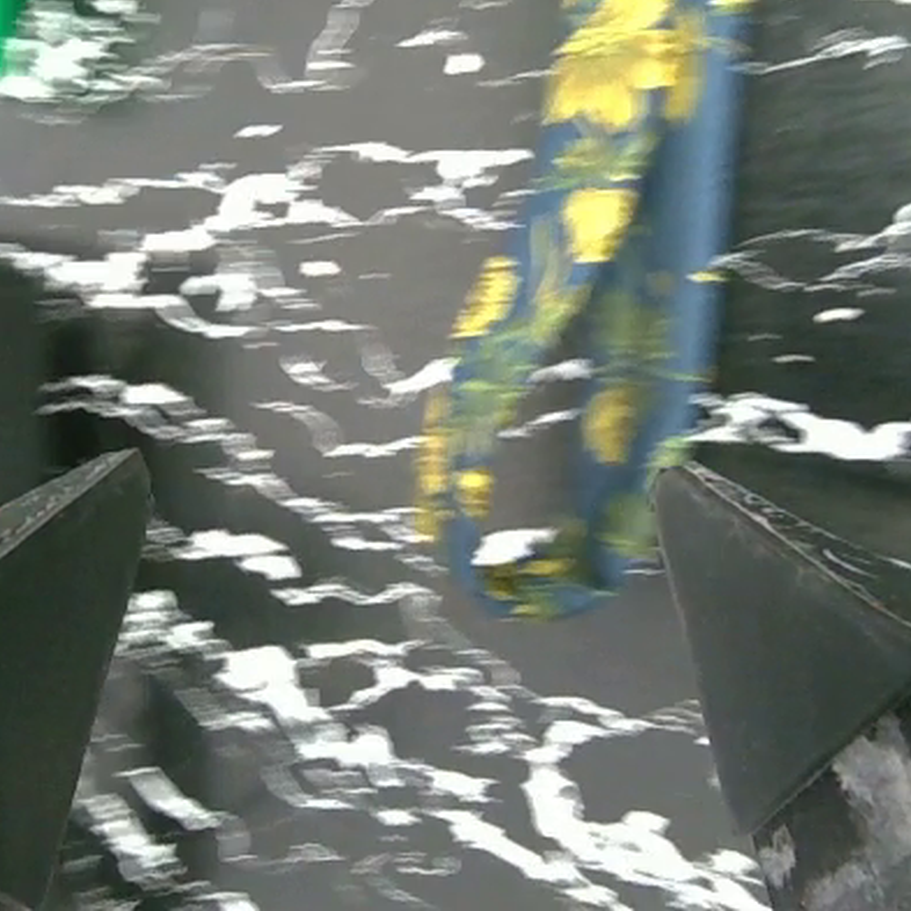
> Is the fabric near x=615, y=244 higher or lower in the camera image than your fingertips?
Higher
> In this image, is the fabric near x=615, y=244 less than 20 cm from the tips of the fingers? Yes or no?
Yes
